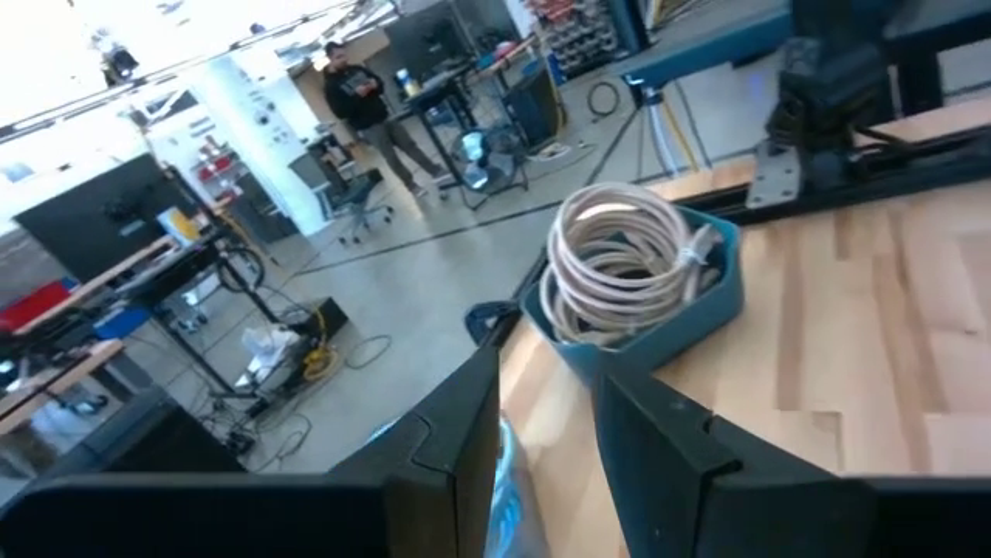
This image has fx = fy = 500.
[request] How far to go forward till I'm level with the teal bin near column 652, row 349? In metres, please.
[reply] roughly 0.310 meters
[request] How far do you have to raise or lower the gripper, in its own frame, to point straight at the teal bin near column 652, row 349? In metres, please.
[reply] 0.155 meters down
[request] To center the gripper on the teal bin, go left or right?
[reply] right
